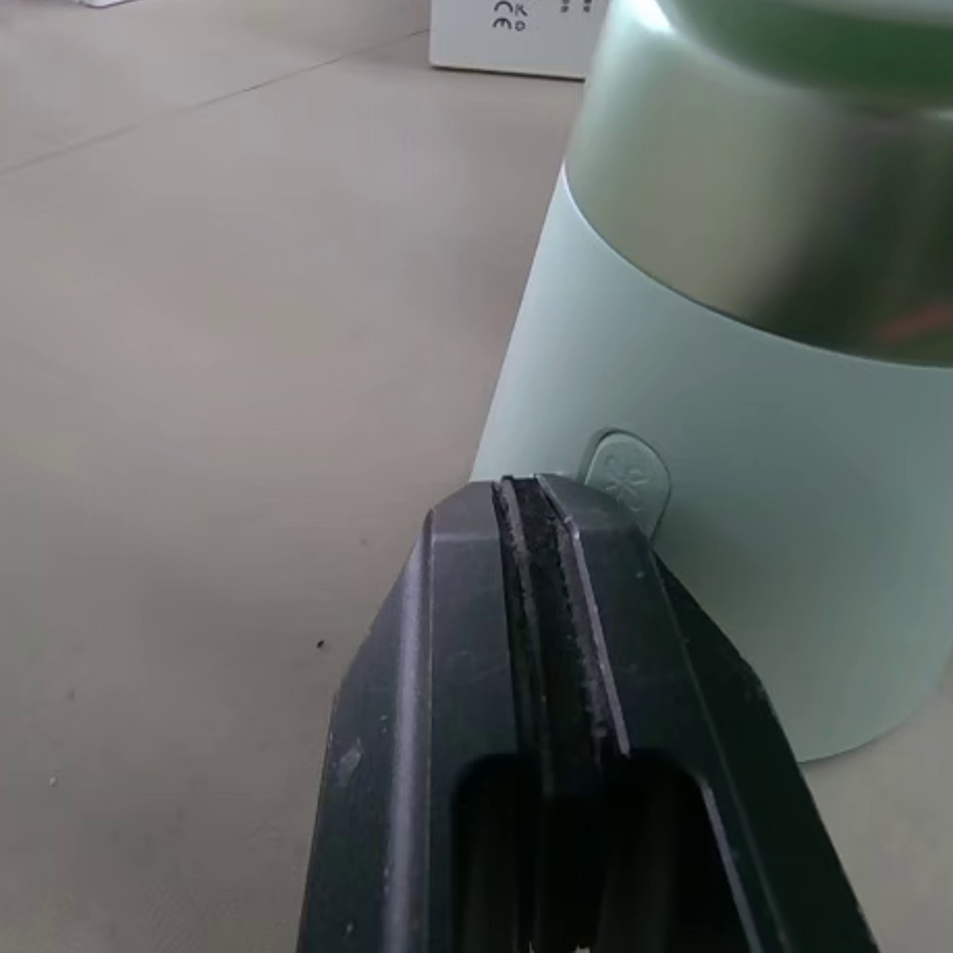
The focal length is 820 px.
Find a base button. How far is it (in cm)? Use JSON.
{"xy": [625, 470], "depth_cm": 9.4}
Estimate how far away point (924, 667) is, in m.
0.110
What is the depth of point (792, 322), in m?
0.079
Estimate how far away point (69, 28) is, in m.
0.304
